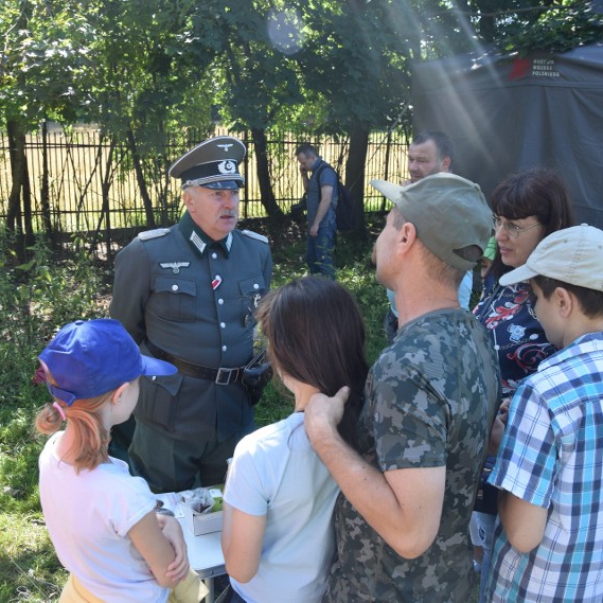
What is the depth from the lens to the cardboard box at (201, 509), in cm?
221.3
